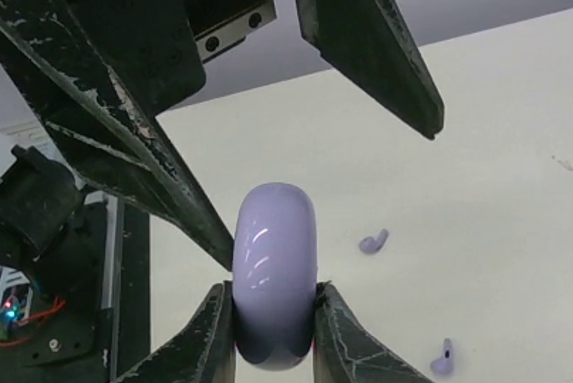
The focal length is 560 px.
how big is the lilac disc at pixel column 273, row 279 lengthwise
Estimated 4.4 cm.
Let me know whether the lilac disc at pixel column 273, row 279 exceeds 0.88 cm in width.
yes
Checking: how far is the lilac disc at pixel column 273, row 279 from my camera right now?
I'd estimate 12.5 cm.
